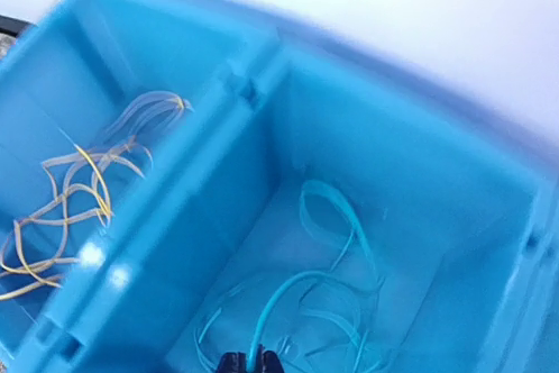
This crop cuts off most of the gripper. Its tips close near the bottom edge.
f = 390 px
Determine if the end effector, advanced 0.026 metres along its pointing direction, would still be short of the blue bin at (496, 257). yes
The blue bin at (496, 257) is to the right of the end effector, true? yes
